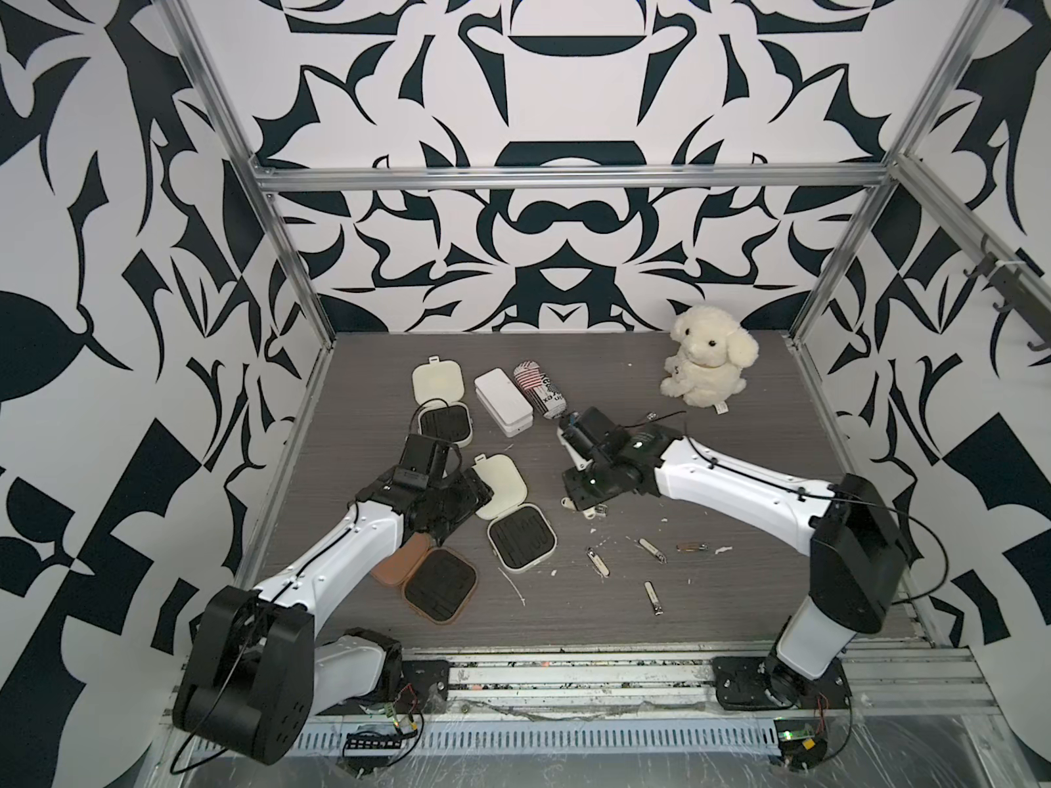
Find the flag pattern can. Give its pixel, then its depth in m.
(550, 400), 1.062 m
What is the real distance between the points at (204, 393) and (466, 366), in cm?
49.2
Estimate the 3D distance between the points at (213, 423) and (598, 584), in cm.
72.4
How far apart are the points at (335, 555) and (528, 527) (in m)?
0.45
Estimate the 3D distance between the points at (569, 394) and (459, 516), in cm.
39.5
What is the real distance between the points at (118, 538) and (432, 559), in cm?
43.8
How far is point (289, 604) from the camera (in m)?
0.44
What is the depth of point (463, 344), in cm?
127.4
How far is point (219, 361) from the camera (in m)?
0.87
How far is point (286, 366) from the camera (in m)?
1.10
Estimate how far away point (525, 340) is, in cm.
125.7
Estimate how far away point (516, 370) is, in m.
1.13
